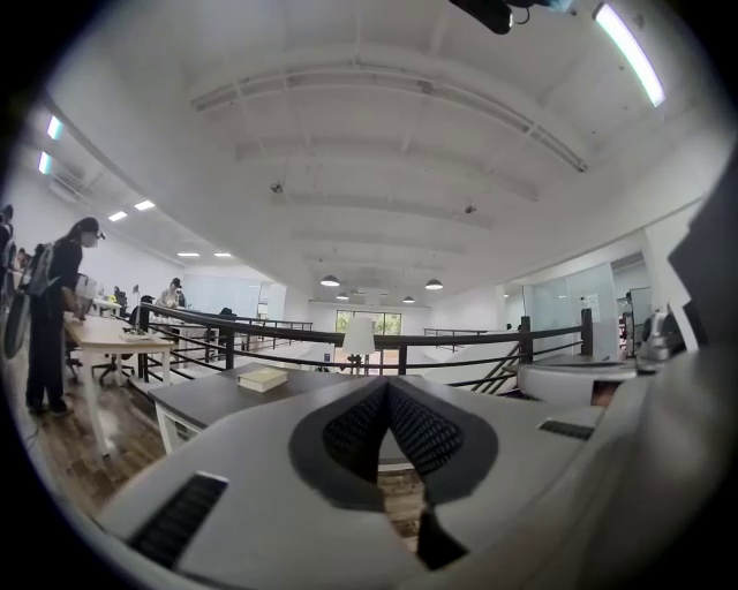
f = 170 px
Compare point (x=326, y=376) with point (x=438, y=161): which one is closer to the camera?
point (x=326, y=376)

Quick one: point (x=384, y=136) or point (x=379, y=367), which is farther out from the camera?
point (x=384, y=136)

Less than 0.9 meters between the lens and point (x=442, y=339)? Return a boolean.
false

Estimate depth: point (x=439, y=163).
2.18 meters

